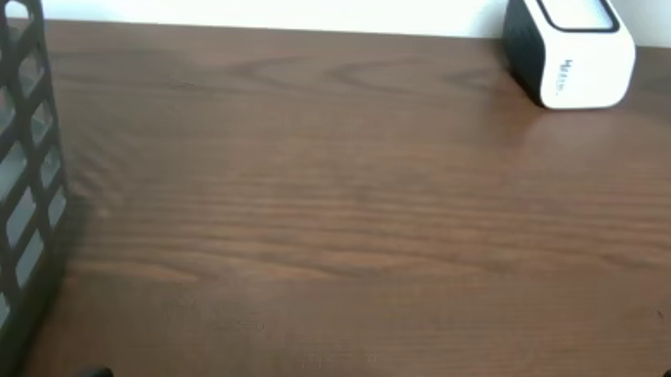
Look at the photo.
Question: depth of the spot at (520, 331)
Answer: Approximately 28.6 cm

Question: What is the depth value of the spot at (235, 299)?
Answer: Approximately 29.5 cm

Question: the depth at the spot at (191, 108)?
Answer: Approximately 44.5 cm

Question: Is the spot at (383, 12) in excess of 40 cm from the lens?
Answer: Yes

Question: Is the gap between the camera and the spot at (16, 278) smaller than 50 cm?
Answer: Yes

